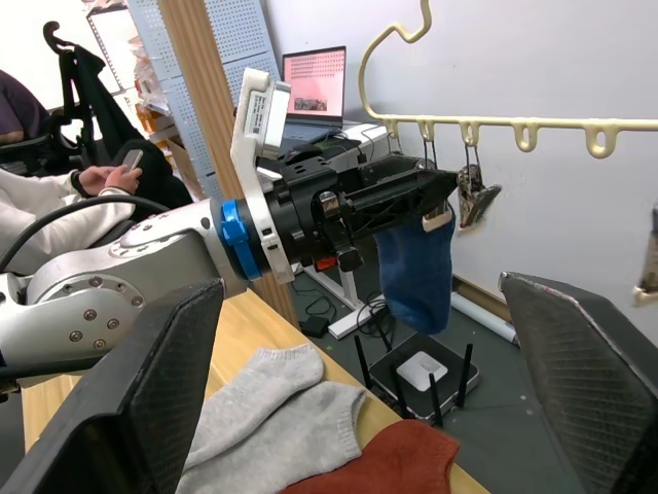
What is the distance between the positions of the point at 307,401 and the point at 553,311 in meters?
0.349

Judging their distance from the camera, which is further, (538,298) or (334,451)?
(334,451)

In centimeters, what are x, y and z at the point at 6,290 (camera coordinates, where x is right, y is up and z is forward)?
(-15.4, -2.2, 18.9)

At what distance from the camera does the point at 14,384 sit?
187 mm

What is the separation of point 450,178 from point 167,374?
0.206 metres

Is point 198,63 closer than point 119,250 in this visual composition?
No

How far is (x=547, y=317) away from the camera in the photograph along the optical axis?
0.085 m

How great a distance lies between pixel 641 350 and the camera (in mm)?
64

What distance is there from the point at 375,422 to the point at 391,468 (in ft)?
0.164

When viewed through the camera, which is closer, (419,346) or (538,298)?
(538,298)

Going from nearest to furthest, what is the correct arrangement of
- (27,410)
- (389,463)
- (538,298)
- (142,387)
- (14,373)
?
(142,387) → (538,298) → (14,373) → (389,463) → (27,410)

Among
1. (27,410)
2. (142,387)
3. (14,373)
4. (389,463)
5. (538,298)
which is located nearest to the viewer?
(142,387)

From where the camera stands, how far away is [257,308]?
0.558m

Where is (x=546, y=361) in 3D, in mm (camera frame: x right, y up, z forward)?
(47, -25, 85)

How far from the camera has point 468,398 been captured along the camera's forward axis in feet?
3.450

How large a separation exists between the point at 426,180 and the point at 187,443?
0.617ft

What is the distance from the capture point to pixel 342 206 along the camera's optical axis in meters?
0.218

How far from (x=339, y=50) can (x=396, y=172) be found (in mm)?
1047

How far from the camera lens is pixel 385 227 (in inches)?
9.16

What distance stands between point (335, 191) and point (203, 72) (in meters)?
0.330

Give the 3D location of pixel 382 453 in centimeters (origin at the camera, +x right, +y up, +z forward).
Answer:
(4.5, -17.5, 33.4)

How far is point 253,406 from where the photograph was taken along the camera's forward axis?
39.5cm

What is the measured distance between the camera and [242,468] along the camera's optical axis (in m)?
0.349
